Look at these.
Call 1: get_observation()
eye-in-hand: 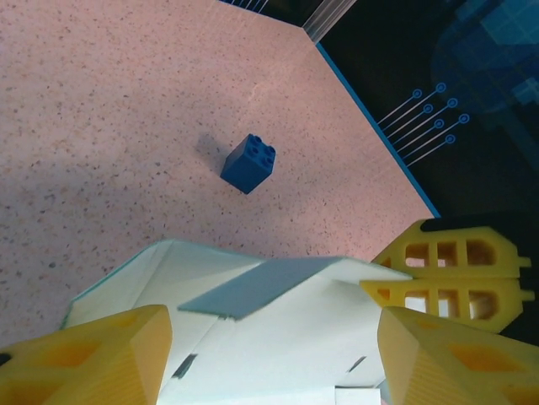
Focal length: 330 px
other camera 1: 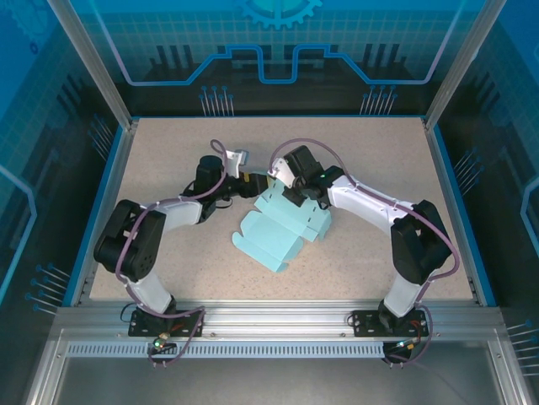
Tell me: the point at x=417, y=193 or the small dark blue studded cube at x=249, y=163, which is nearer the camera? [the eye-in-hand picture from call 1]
Checking the point at x=417, y=193 against the small dark blue studded cube at x=249, y=163, the one with less depth is the small dark blue studded cube at x=249, y=163.
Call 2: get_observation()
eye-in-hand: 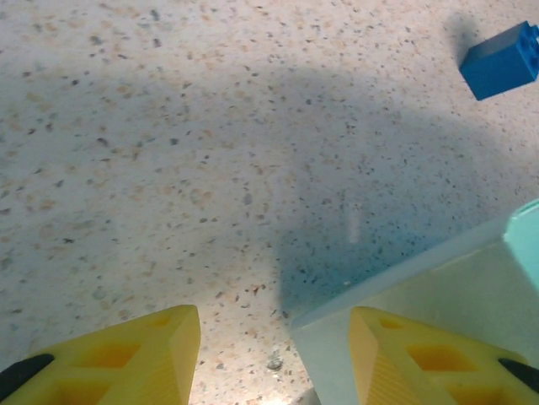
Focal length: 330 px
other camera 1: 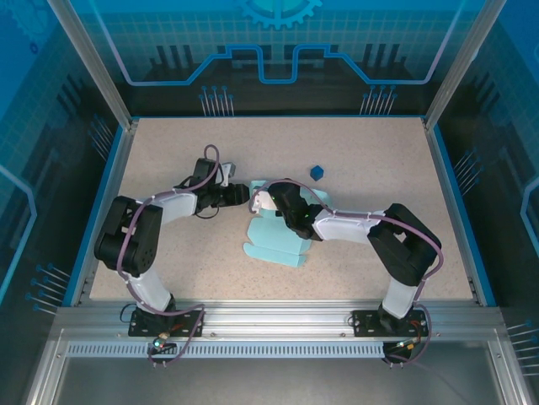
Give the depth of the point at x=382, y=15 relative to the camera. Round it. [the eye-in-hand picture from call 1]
The camera sees the point at x=382, y=15 at a depth of 65 centimeters.
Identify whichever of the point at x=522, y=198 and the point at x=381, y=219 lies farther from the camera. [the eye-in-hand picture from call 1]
Of the point at x=522, y=198 and the point at x=381, y=219, the one sitting further away is the point at x=522, y=198.
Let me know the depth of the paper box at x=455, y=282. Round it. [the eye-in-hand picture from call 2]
In camera coordinates, the paper box at x=455, y=282 has a depth of 8 centimeters.
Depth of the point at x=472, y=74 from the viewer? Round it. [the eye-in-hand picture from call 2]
The point at x=472, y=74 has a depth from the camera of 24 centimeters.
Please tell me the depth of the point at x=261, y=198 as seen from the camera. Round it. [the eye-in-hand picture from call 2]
The point at x=261, y=198 has a depth from the camera of 15 centimeters.
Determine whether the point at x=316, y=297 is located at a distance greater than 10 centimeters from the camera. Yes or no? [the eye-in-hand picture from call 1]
Yes.
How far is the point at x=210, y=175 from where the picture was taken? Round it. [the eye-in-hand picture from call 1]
The point at x=210, y=175 is at a depth of 30 centimeters.
